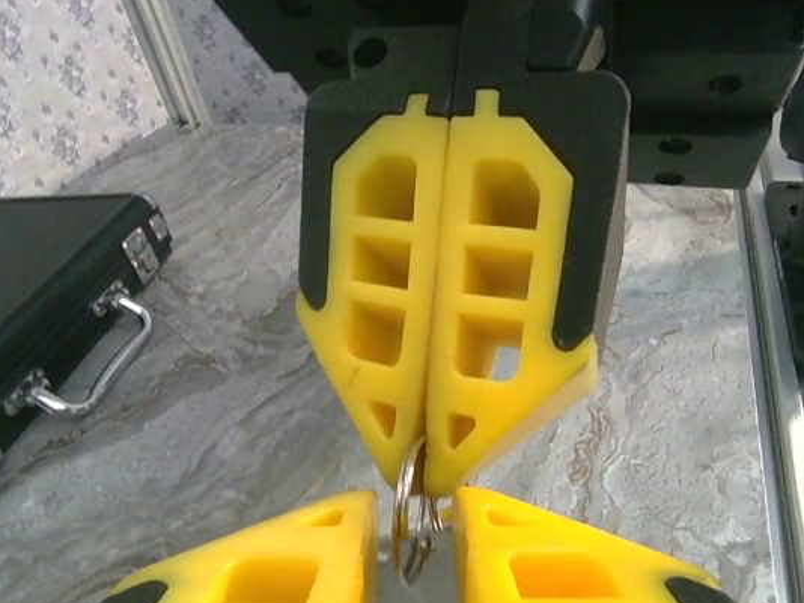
Prompt: What's the camera depth reading for the black case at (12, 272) (mm)? No need to be exact. Tell me briefly.
Response: About 427 mm from the camera.

Prompt: Sideways move to line up with the black case, please. Use mm. No need to be exact. Tell me briefly.
Response: For the black case: 290 mm left.

